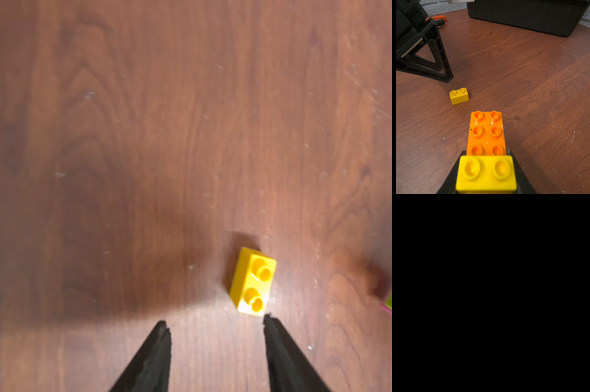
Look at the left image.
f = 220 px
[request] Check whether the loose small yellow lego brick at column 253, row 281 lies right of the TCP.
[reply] yes
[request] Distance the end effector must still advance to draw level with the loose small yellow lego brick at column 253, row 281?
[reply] Around 29 mm forward.
